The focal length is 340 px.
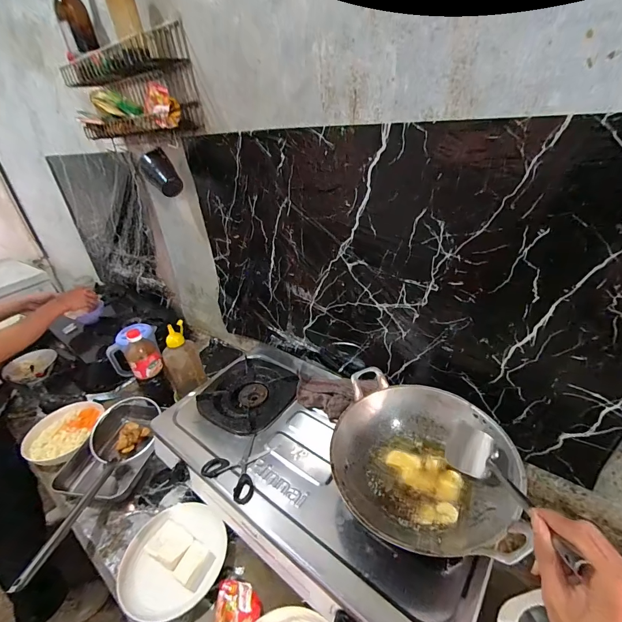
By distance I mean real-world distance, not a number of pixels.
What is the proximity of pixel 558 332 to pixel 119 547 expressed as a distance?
0.876 metres

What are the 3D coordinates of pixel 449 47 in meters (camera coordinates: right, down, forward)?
(0.181, -0.345, 0.441)

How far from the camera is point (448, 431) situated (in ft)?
2.113

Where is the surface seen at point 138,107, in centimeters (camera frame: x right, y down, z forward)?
(-40.0, -47.2, 78.1)

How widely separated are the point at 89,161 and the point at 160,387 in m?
0.797

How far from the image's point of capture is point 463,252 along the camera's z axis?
55.3 cm

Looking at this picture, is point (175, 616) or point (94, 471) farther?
point (94, 471)

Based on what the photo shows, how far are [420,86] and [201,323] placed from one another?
99.4 cm

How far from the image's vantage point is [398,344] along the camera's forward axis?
729 millimetres

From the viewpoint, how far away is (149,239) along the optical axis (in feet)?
3.792

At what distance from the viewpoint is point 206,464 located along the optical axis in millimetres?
666

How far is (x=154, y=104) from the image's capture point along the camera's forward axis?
724 mm

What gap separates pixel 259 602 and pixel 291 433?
0.278 m

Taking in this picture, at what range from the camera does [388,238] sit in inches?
24.63

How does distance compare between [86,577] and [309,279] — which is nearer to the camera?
[309,279]

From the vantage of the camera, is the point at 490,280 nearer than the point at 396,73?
No

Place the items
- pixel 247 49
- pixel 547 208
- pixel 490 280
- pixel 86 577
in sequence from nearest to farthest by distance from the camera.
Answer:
pixel 547 208 → pixel 490 280 → pixel 247 49 → pixel 86 577

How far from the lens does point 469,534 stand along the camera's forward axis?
480 millimetres

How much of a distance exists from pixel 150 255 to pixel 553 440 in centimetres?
125.0

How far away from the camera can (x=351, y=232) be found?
67.6 centimetres

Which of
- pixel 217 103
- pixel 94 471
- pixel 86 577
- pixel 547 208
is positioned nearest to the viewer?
pixel 547 208

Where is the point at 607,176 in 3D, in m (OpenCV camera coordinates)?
(0.356, -0.161, 0.403)

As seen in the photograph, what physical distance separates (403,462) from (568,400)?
290mm
